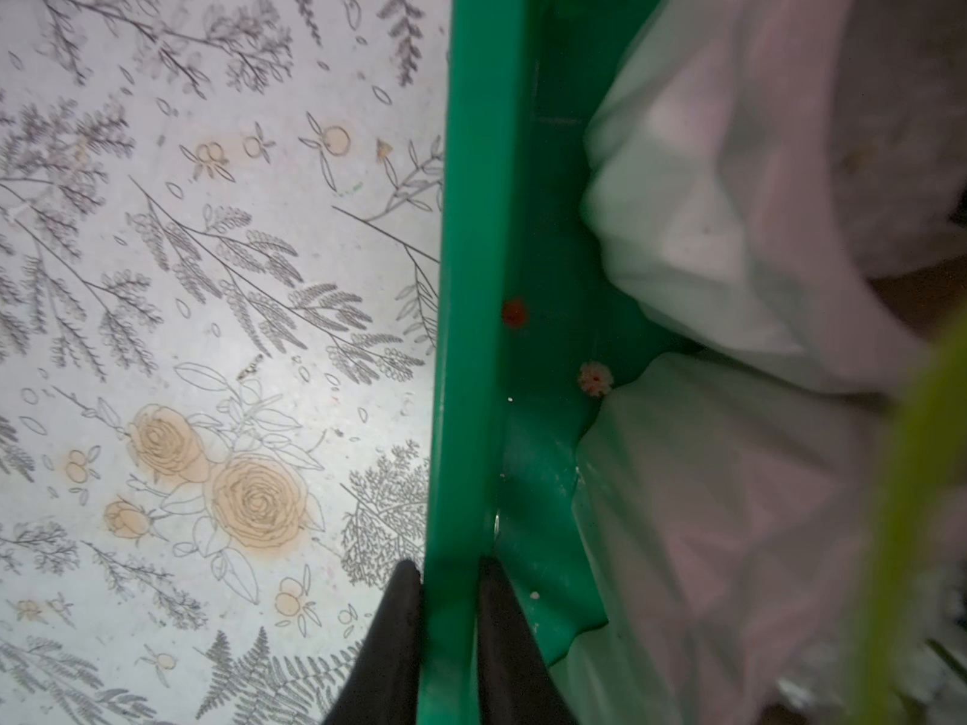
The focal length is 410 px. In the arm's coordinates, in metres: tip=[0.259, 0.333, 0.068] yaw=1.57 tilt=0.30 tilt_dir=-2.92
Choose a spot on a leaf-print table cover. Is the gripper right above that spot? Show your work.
Leaf-print table cover: at (160, 177)
Where the gripper would land: (448, 587)
Error right in the picture ~ -0.101 m
Error up in the picture ~ 0.097 m
Picture right, in the arm's axes = (cos(yaw), sin(yaw)) = (cos(1.57), sin(1.57)) = (0.001, 1.000)
Picture up, in the arm's axes = (-sin(yaw), cos(yaw)) = (-1.000, 0.001)
Move = error right * picture right + error up * picture up = -0.101 * (0.001, 1.000) + 0.097 * (-1.000, 0.001) = (-0.097, -0.101) m
Goal = tip + move = (0.259, 0.333) + (-0.097, -0.101) = (0.162, 0.232) m
Length of the move = sqrt((-0.097)**2 + (-0.101)**2) = 0.140 m
Lined up (within 0.02 m)? 0.140 >= 0.02, so no
